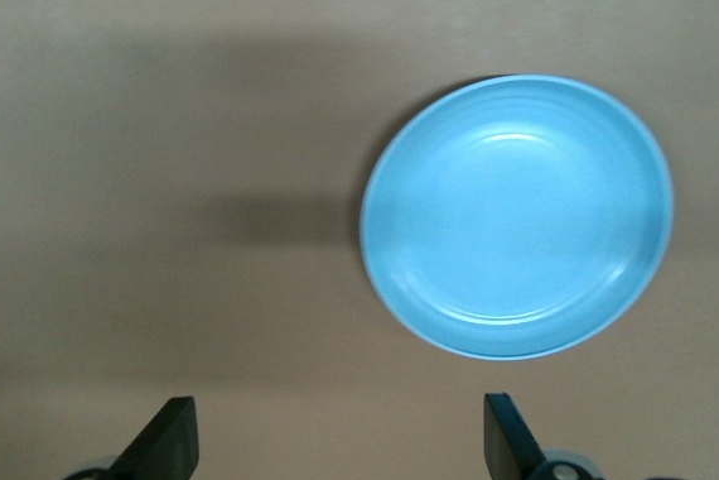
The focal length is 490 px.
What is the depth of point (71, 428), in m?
0.42
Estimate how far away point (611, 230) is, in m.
0.33
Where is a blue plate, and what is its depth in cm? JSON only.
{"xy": [516, 214], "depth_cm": 33.2}
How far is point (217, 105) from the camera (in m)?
0.32
